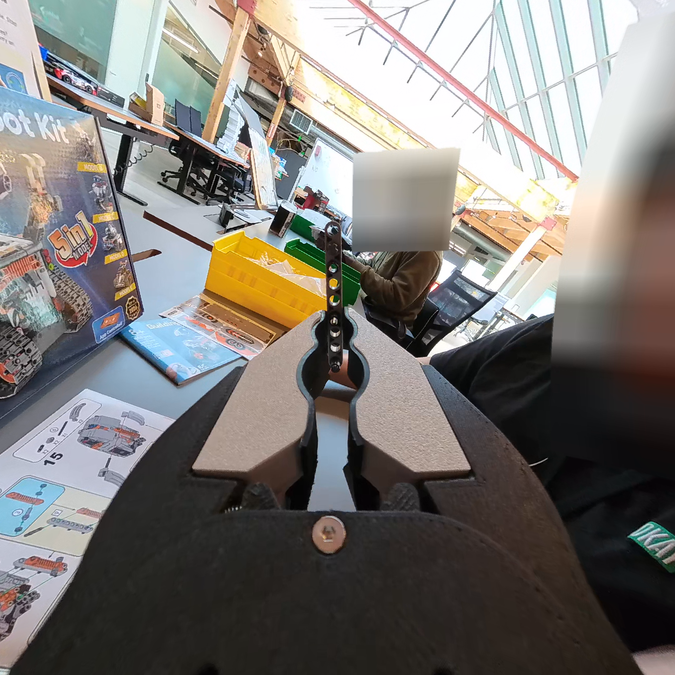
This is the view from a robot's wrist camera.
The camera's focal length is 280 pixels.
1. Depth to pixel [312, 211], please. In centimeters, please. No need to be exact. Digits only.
190
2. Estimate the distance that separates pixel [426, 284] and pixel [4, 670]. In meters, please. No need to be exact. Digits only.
1.30
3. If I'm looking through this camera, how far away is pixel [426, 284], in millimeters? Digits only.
1247
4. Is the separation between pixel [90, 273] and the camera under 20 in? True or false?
true
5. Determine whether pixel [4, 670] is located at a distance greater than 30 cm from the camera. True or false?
false
